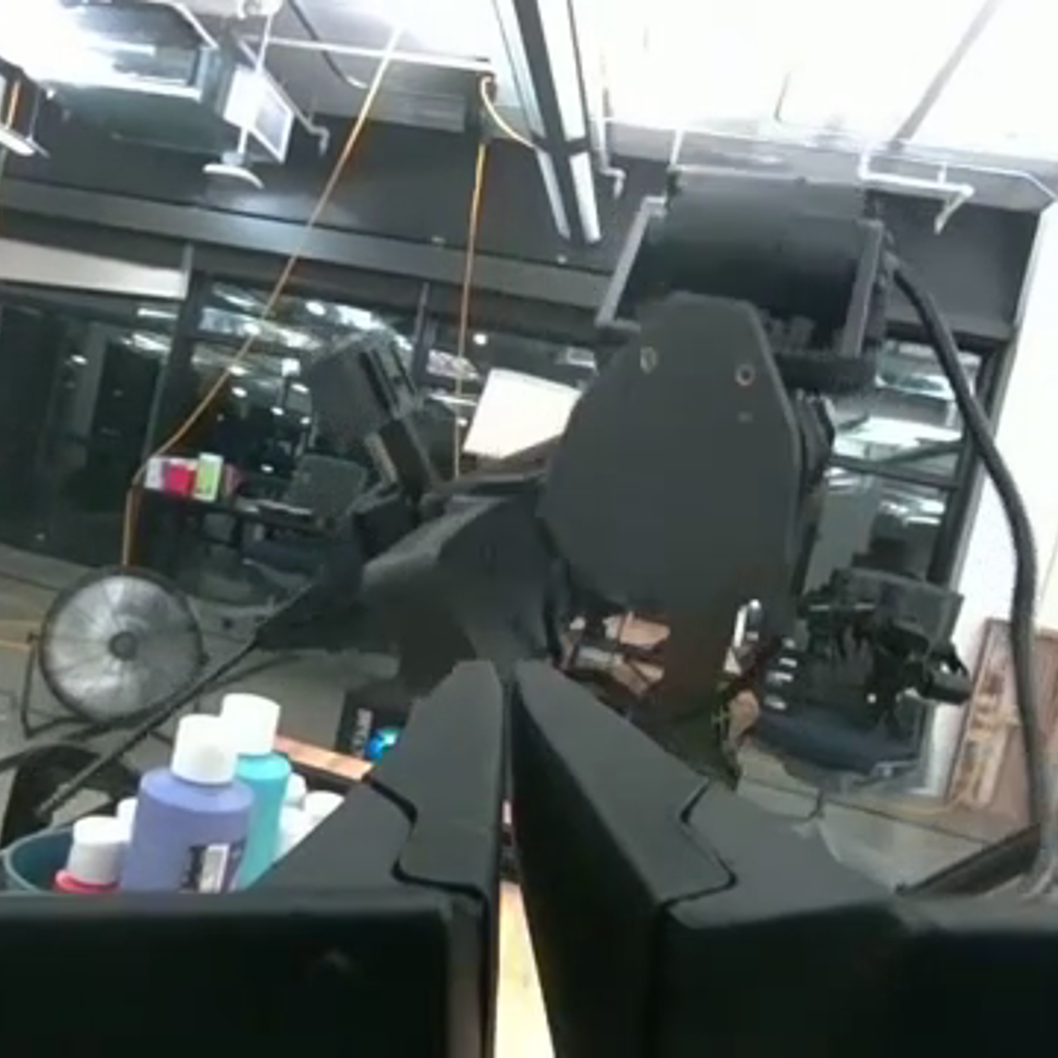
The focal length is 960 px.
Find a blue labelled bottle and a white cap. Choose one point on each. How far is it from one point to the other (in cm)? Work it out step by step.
Blue labelled bottle: pixel (183, 853), depth ≈ 39.5 cm
White cap: pixel (204, 762), depth ≈ 41.1 cm
Gap in the image plane ≈ 3.5 cm
Depth gap = 41.1 - 39.5 = 1.6 cm
Distance = sqrt(gap in the image plane^2 + depth gap^2) = sqrt(3.5^2 + 1.6^2) = 3.8 cm
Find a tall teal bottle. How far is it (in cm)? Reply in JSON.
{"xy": [248, 715], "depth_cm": 45.4}
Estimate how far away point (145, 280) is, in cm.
459.1
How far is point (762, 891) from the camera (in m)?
0.059
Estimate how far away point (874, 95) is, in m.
3.502
